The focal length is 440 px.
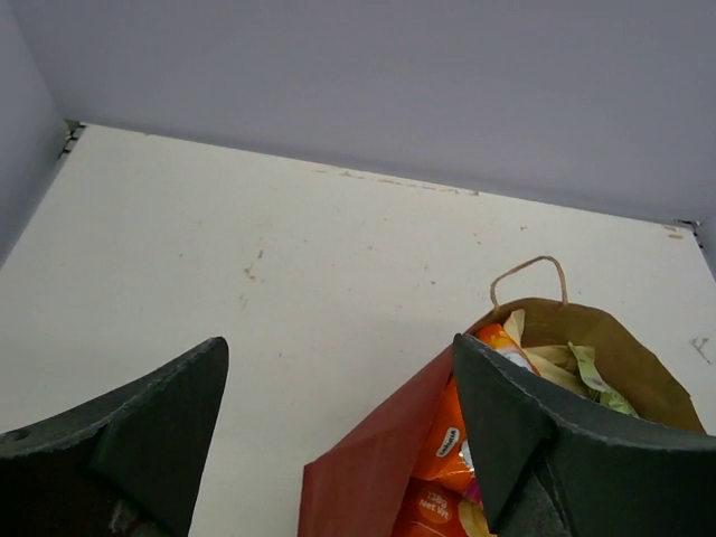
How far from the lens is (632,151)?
27.95 inches

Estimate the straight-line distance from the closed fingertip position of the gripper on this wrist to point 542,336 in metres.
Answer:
0.301

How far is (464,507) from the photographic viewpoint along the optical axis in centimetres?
28.6

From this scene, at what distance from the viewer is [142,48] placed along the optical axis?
1.957 feet

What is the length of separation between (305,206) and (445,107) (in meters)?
0.260

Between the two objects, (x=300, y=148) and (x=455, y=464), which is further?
(x=300, y=148)

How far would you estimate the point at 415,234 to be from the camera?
0.696 meters

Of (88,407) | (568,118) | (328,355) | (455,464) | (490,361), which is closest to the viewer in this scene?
(88,407)

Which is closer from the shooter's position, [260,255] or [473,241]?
[260,255]

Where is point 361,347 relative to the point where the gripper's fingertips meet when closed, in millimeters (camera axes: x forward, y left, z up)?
(426, -4, -74)

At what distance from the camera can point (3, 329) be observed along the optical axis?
49.9 cm

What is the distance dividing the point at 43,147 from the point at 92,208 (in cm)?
15.6

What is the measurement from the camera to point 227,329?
0.550m

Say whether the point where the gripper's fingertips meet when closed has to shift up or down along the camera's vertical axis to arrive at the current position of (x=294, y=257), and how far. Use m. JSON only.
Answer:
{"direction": "up", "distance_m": 0.045}

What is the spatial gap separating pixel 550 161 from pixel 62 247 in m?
0.748

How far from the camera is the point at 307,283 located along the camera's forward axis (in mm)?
609

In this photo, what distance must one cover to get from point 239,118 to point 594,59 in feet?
1.706

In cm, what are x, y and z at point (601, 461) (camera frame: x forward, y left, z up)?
(6.3, -3.4, -2.7)

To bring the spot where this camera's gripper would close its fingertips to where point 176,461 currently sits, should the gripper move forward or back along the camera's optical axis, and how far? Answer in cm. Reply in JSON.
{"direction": "back", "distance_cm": 4.1}

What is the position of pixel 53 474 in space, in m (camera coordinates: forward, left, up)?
(0.064, 0.046, -0.030)

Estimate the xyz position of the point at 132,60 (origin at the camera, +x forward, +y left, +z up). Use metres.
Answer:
(0.611, 0.330, 0.299)

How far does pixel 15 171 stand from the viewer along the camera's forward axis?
0.604 m

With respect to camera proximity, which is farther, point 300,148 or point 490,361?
point 300,148

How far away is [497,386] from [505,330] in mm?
256

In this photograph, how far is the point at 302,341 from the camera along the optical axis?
1.843 feet

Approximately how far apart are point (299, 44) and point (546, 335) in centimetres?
48.1

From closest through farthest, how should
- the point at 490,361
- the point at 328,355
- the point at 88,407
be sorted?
1. the point at 88,407
2. the point at 490,361
3. the point at 328,355
